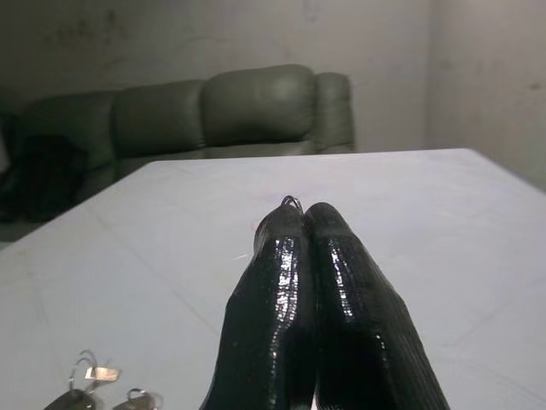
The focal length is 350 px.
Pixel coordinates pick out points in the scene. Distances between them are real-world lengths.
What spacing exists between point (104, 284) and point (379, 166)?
0.649 m

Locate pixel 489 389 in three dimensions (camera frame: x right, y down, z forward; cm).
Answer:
(13.7, 11.9, 21.2)

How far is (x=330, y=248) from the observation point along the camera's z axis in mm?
70

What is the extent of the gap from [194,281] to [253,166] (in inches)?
20.64

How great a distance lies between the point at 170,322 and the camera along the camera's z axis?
0.997 ft

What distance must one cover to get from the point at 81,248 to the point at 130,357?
256 mm

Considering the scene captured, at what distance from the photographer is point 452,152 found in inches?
31.78

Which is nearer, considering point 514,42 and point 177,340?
point 177,340

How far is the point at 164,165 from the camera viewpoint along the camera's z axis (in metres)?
0.921

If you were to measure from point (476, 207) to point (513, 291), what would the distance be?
0.662 feet

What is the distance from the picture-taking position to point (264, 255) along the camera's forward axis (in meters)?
0.069

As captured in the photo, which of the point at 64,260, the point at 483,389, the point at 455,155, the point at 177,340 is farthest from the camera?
the point at 455,155

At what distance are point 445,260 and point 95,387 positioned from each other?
334 millimetres

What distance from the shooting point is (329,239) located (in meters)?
0.073

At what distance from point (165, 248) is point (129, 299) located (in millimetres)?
104

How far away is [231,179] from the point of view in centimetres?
79.4

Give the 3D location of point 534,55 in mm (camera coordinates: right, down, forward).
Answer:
(606, -324, 784)

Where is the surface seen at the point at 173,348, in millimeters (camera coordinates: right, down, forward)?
(-76, 119, 273)

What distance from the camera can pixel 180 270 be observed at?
15.26 inches

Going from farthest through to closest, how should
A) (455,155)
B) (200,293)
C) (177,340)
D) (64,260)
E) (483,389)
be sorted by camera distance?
(455,155) > (64,260) > (200,293) > (177,340) > (483,389)

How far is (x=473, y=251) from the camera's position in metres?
0.366

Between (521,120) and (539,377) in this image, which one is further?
(521,120)

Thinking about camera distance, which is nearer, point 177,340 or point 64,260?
point 177,340
